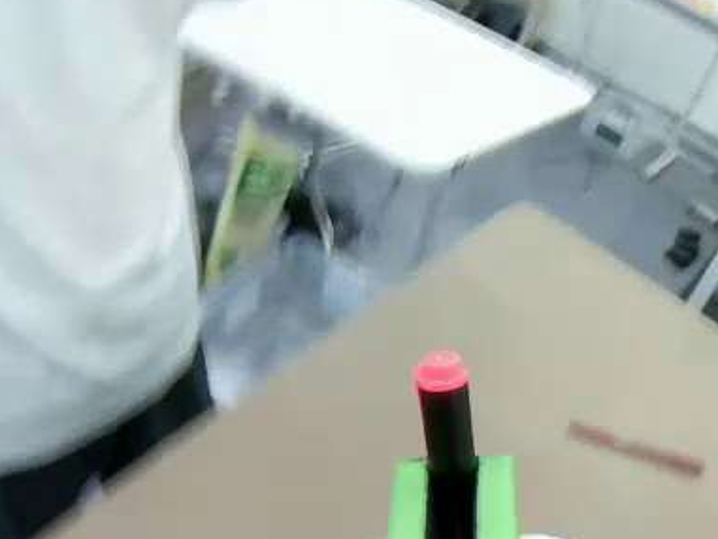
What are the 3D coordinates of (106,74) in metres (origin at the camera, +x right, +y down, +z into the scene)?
(-0.188, -0.144, 0.469)

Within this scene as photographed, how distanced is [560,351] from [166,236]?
394 millimetres

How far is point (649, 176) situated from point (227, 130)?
208.1 centimetres

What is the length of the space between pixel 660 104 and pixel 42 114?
391.0 cm

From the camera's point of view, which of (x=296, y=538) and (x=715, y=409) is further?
(x=715, y=409)

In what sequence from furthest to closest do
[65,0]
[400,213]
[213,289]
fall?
[400,213], [213,289], [65,0]

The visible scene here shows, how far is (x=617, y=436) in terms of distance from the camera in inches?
22.81

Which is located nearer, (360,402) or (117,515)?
(117,515)

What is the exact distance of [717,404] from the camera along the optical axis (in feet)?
2.104

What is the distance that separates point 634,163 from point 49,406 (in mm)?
3318

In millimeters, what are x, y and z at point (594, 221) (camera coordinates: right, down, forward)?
(990, -213, 2775)

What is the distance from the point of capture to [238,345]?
5.814ft

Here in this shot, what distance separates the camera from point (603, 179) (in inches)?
122.14

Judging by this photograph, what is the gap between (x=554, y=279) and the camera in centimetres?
74.3

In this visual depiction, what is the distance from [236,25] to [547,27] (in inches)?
130.00

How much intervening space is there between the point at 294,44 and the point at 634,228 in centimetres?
217.0

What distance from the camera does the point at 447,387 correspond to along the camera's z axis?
130 mm

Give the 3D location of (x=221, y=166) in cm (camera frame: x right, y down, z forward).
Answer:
(-52.2, -38.8, 253.6)

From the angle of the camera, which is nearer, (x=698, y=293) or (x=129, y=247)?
(x=129, y=247)

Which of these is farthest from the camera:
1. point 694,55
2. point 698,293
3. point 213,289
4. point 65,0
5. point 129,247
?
point 694,55

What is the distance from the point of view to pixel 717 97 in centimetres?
354.2

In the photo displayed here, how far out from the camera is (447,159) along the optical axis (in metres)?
0.900

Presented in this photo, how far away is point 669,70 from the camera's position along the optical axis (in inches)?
141.06
